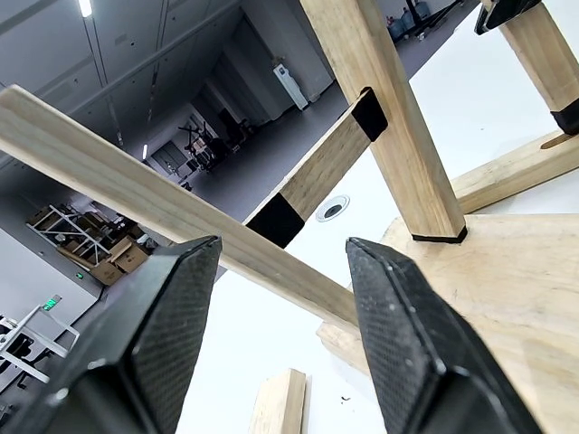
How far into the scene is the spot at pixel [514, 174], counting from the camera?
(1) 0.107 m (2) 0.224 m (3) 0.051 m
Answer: (2) 0.224 m
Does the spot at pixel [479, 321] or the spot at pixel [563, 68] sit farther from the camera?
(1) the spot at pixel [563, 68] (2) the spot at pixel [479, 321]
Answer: (1) the spot at pixel [563, 68]
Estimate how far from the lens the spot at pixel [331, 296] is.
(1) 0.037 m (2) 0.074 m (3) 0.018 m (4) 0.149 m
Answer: (4) 0.149 m
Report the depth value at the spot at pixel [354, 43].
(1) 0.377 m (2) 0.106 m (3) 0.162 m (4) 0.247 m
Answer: (3) 0.162 m
